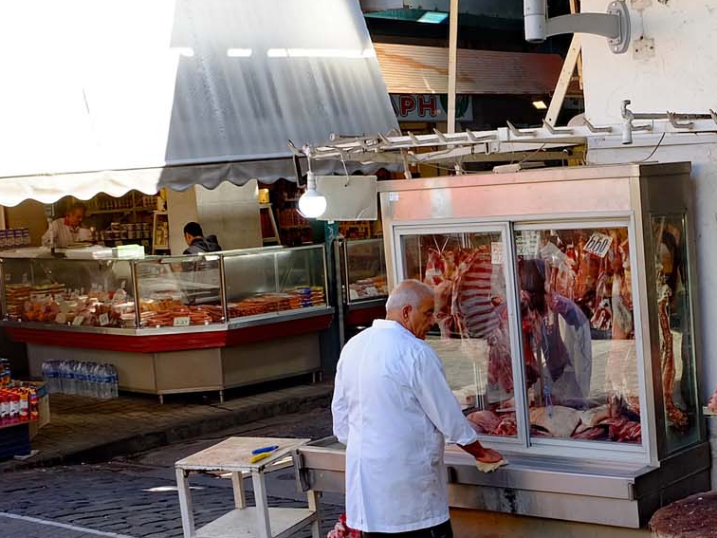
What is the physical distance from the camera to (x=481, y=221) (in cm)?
653

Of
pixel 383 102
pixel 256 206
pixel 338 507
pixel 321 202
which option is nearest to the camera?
pixel 321 202

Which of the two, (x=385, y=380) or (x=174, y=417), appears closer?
(x=385, y=380)

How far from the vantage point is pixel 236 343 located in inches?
542

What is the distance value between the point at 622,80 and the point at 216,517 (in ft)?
14.8

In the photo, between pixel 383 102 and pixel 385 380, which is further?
pixel 383 102

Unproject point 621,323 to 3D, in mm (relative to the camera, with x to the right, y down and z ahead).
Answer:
(1331, 275, 6151)

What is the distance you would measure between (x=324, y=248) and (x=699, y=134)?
8.78 meters

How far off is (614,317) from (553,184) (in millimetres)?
744

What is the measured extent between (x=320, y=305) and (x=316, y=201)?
7.53 meters

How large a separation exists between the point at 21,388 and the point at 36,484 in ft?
4.55

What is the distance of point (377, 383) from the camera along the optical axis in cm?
600

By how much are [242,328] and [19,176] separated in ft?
13.8

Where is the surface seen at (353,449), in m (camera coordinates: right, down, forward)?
(-0.02, 0.88, 6.08)

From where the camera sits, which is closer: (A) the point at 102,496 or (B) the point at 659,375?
(B) the point at 659,375

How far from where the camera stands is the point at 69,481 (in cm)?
1104

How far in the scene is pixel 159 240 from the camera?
17.0 meters

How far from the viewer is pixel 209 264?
13565 millimetres

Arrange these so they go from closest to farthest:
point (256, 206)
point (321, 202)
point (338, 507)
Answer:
point (321, 202) < point (338, 507) < point (256, 206)

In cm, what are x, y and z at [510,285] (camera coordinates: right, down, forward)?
(81, 9, 652)

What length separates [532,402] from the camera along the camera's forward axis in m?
6.58

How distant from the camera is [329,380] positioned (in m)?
14.7

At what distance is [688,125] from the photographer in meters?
5.96
